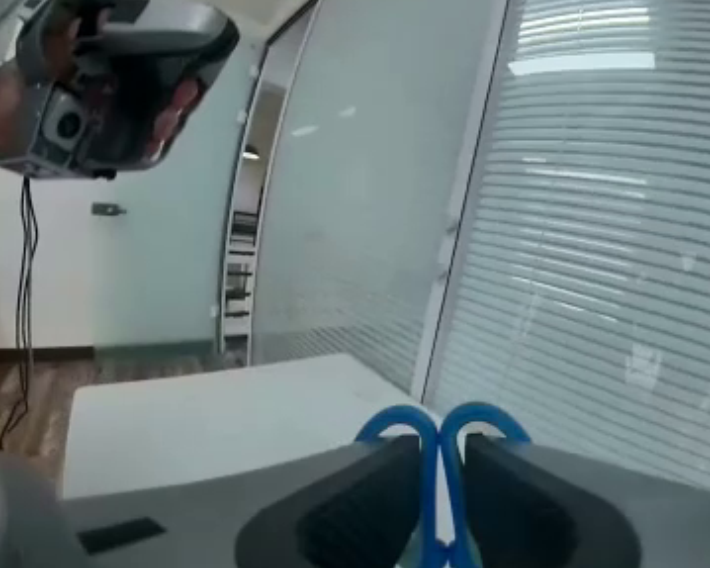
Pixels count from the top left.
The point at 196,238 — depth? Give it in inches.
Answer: 83.5
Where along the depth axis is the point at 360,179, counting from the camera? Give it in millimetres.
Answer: 818
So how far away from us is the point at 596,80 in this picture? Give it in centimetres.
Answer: 33.6
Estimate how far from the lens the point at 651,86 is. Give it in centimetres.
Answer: 26.4
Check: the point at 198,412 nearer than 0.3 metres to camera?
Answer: No.
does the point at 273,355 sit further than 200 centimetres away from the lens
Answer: No.
